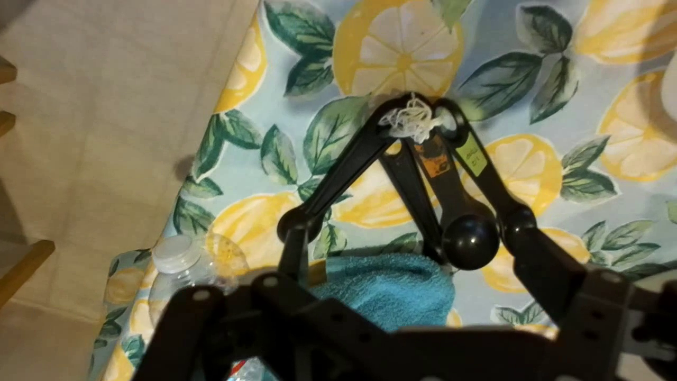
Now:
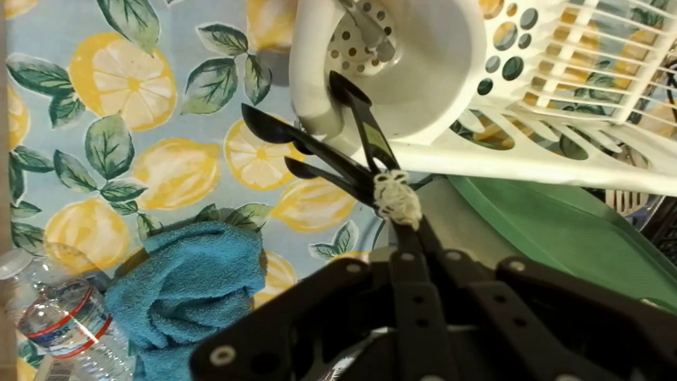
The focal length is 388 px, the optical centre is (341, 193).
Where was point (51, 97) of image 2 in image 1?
[300, 57]
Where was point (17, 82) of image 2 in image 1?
[270, 28]
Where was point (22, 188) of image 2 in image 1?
[214, 162]
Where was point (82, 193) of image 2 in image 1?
[277, 185]
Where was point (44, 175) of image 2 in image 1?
[245, 153]
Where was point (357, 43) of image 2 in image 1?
out of view
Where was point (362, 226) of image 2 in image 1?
hidden
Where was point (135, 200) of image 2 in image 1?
[332, 207]
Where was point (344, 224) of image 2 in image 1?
hidden
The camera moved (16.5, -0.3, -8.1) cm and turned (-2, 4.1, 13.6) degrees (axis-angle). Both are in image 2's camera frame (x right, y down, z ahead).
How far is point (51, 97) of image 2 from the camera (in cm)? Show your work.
Same point in image 1: (300, 57)
Lens distortion: small
Corrected for the turn = (300, 57) rotated by (2, -4.1, -13.6) degrees = (238, 57)
Shift in x = 238 - 51 = 187 px
Pixels from centre = 238 - 341 = -103 px
Depth = (focal length × move right - pixels from centre × move ahead) / shift = (388 × 16.5 - (-103) × (-8.1)) / 187 = (6402 - 834.3) / 187 = 5567.7 / 187 = 29.8 cm
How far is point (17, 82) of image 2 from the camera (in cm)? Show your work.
Same point in image 1: (270, 28)
Lens distortion: small
Corrected for the turn = (270, 28) rotated by (2, -4.1, -13.6) degrees = (200, 34)
Shift in x = 200 - 17 = 183 px
Pixels from centre = 200 - 341 = -141 px
Depth = (focal length × move right - pixels from centre × move ahead) / shift = (388 × 16.5 - (-141) × (-8.1)) / 183 = (6402 - 1142.1) / 183 = 5259.9 / 183 = 28.7 cm
